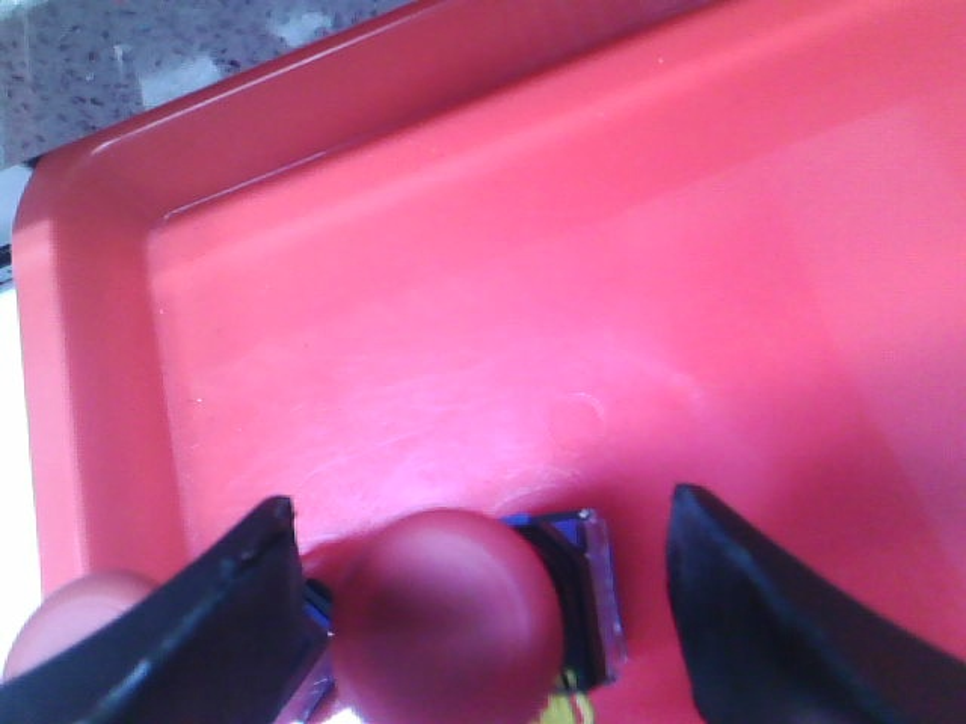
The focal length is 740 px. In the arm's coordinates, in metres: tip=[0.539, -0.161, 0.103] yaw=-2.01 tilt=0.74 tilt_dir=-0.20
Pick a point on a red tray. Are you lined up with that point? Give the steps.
Red tray: at (625, 272)
Going straight down, the gripper lands at: (497, 548)
Gap right in the image ~ 0.023 m
Gap up in the image ~ 0.079 m
Image right, in the arm's axes = (cos(yaw), sin(yaw)) = (cos(-2.01), sin(-2.01)) = (-0.425, -0.905)
Image up, in the arm's axes = (-sin(yaw), cos(yaw)) = (0.905, -0.425)
Move = gap right * image right + gap up * image up = 0.023 * (-0.425, -0.905) + 0.079 * (0.905, -0.425) = (0.062, -0.054) m
Target = tip + move = (0.539, -0.161) + (0.062, -0.054) = (0.601, -0.215) m
Distance to move = sqrt(0.062**2 + (-0.054)**2) = 0.082 m
Lined up (within 0.02 m)? 0.082 >= 0.02, so no
